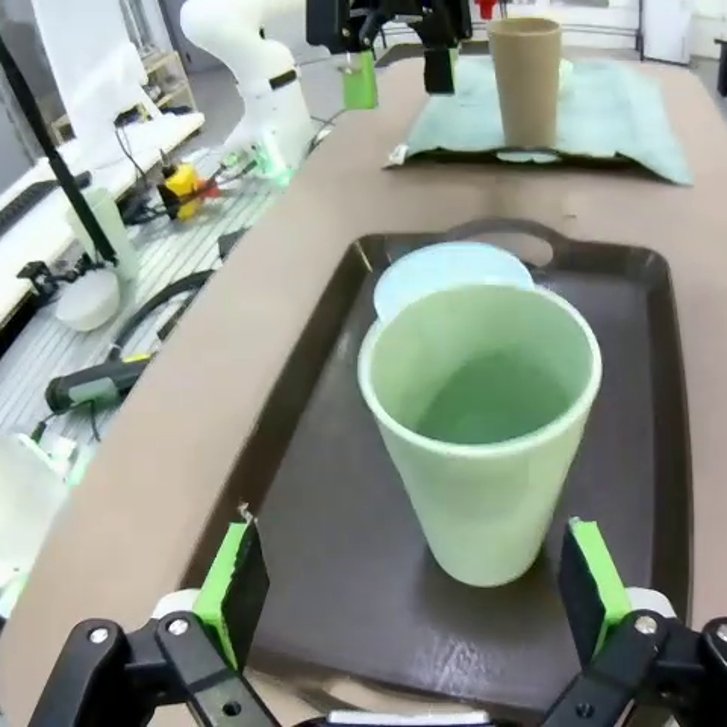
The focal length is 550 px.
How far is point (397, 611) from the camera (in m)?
0.292
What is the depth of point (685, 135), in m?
0.640
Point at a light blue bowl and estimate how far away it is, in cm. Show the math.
Position in the image: (444, 265)
Endpoints: (375, 290), (517, 259)
Span in pixels = sqrt((517 - 375)**2 + (290 - 259)**2) = 145 px
Physical span ~ 10.9 cm
Distance from the camera = focal length * physical span / span in pixels = 550 * 10.9 / 145 = 41.3 cm
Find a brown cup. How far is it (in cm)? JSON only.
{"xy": [524, 44], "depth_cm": 50.6}
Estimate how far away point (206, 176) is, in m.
0.948
